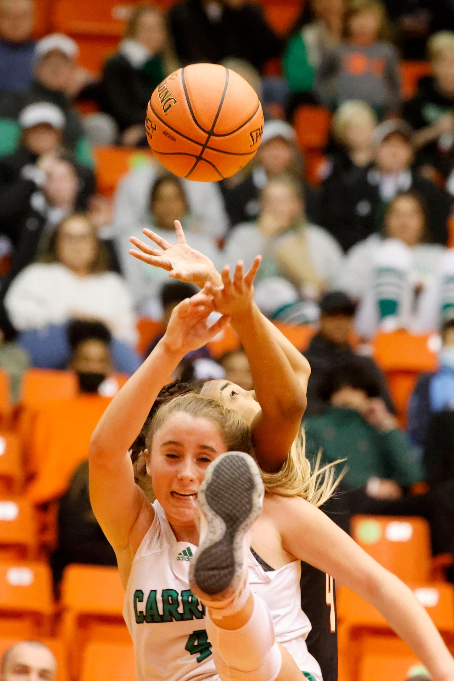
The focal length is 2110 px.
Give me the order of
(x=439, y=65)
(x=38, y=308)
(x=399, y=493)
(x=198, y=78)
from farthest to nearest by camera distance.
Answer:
(x=439, y=65)
(x=38, y=308)
(x=399, y=493)
(x=198, y=78)

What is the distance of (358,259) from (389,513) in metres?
5.10

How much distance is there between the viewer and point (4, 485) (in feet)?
37.8

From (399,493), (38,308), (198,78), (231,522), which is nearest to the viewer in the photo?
(231,522)

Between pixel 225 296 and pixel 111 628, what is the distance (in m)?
4.49

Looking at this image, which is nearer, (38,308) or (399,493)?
(399,493)

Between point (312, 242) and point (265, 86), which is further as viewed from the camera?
point (265, 86)

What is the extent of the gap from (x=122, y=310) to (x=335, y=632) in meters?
8.38

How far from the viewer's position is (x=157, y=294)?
1520cm

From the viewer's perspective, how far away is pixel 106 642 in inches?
371

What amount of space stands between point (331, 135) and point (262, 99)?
1.16 metres

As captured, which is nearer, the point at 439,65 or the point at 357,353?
the point at 357,353

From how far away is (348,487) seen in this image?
34.7 ft

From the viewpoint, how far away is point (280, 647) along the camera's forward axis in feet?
17.0

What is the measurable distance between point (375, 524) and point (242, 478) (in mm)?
5997

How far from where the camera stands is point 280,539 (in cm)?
560

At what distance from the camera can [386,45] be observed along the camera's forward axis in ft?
66.1

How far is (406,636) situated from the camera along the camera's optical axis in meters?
5.08

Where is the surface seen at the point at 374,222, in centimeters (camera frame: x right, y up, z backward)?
(121, 96, -1727)

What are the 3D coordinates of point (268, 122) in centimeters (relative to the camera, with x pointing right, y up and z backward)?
(36, 188, -1825)

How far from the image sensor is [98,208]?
1681 centimetres

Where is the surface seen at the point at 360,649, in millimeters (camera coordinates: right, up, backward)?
(599, -1388, -9508)

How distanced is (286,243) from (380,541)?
5190 millimetres
